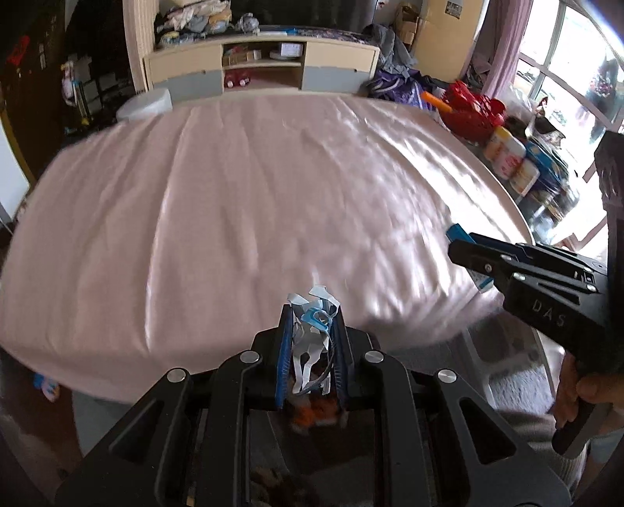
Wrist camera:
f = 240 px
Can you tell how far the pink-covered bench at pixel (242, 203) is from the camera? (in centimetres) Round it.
27 centimetres

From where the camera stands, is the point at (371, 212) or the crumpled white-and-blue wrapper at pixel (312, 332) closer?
the crumpled white-and-blue wrapper at pixel (312, 332)

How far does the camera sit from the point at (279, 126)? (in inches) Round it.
15 inches

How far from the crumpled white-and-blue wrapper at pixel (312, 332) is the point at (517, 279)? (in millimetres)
103 millimetres

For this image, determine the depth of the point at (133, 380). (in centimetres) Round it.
19 centimetres

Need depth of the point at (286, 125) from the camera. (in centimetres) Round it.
39 centimetres

